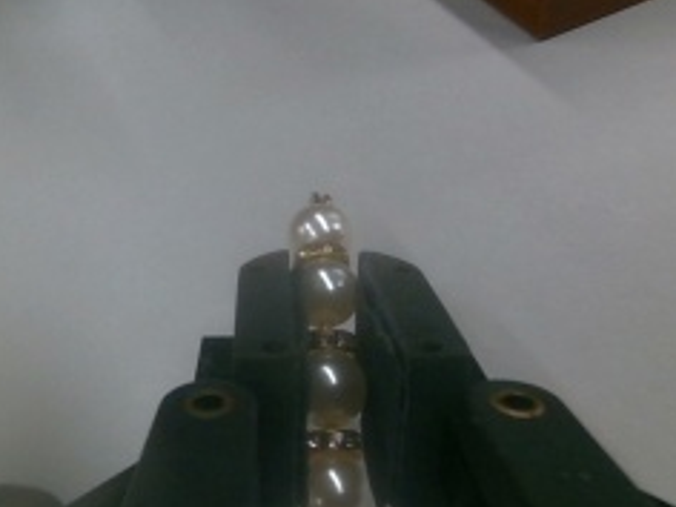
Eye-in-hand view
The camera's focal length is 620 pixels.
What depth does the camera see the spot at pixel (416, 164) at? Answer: It's about 17.2 centimetres away.
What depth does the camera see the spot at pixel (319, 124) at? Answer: It's about 18.4 centimetres away.
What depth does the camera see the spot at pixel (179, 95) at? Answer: It's about 19.7 centimetres away.
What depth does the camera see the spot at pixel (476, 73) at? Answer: It's about 19.4 centimetres away.
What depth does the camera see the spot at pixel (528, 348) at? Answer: It's about 13.7 centimetres away.
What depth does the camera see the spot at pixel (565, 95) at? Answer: It's about 18.6 centimetres away.
